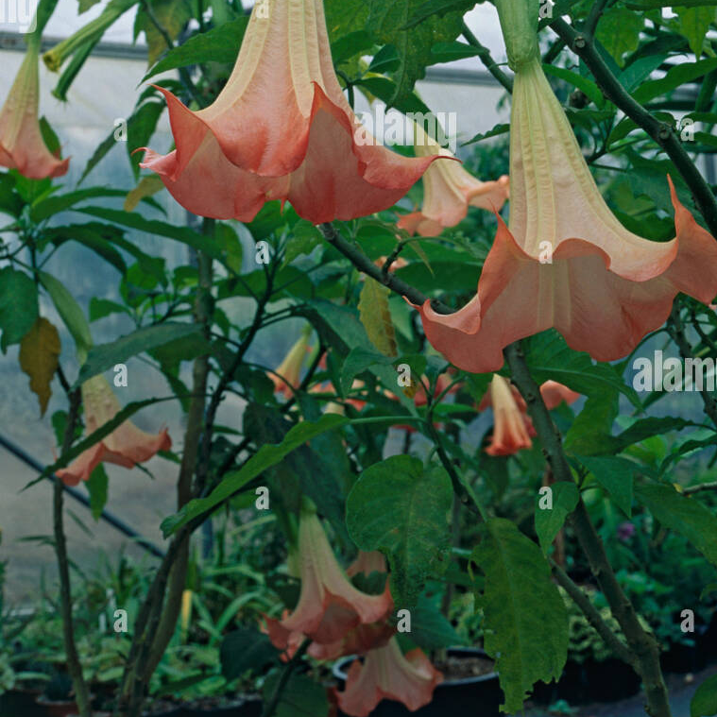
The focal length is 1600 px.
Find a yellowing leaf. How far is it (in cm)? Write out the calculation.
Position in the image: (41, 359)
Edge pixels: (41, 316), (41, 414)
Span in pixels = 414 - 316 = 98 px
Real span ≈ 12.5 cm
Distance from the camera = focal length · real span / span in pixels = 1600 · 12.5 / 98 = 204.1 cm
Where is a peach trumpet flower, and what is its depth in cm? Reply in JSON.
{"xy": [282, 114], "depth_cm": 93.6}
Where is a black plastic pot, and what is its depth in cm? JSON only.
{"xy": [438, 716], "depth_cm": 274.1}
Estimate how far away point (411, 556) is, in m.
1.296
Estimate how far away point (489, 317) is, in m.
0.912
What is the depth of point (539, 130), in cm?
96.6
